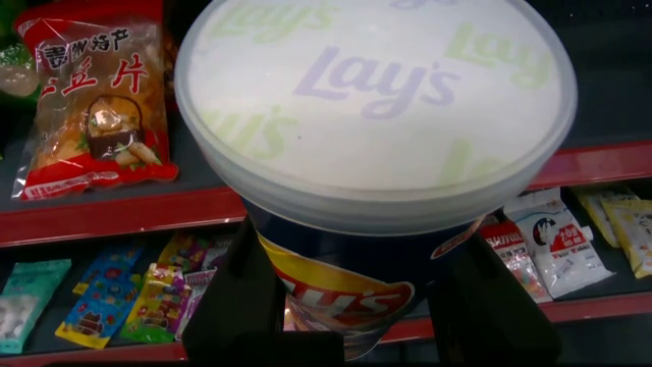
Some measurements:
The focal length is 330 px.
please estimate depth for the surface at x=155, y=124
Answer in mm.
Approximately 366 mm
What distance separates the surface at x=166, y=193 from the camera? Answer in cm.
Approximately 33.4 cm
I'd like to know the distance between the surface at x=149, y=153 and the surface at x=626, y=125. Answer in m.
Approximately 0.491 m
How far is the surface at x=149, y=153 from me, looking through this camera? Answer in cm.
Approximately 34.2 cm
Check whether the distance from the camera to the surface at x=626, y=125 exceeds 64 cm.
Nope
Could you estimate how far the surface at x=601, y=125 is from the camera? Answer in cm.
Approximately 34.2 cm
